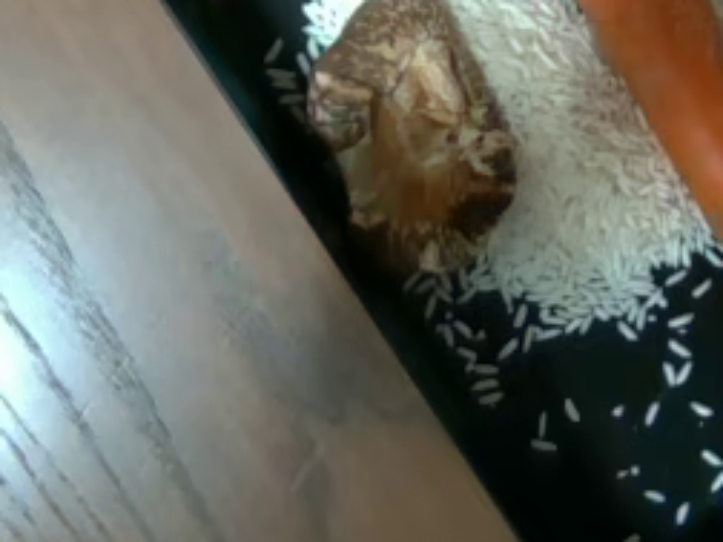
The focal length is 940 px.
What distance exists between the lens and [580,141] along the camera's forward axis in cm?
23.2

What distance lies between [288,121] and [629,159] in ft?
0.28

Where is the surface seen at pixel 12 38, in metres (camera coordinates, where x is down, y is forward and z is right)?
(-0.056, 0.221, -0.083)

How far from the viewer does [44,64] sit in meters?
0.22

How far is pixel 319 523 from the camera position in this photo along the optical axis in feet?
0.81

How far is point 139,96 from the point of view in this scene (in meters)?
0.23

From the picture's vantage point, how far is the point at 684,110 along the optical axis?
21.3 cm

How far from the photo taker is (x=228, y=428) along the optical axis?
0.787 ft

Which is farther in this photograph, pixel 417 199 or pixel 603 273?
pixel 603 273

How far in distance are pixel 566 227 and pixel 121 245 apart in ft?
0.36

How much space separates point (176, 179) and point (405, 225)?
59 millimetres

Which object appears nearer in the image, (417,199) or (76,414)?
(417,199)

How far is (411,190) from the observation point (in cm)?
21.2

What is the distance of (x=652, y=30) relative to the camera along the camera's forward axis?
0.682 ft

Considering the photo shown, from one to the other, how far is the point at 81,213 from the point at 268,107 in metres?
0.05

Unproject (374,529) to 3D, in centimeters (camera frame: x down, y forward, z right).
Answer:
(6.6, 24.7, 0.4)

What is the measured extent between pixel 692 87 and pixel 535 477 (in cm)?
10.7

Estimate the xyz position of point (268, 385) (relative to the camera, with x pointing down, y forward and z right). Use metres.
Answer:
(0.028, 0.239, -0.023)

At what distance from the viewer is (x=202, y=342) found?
0.24 metres

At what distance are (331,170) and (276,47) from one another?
33 millimetres
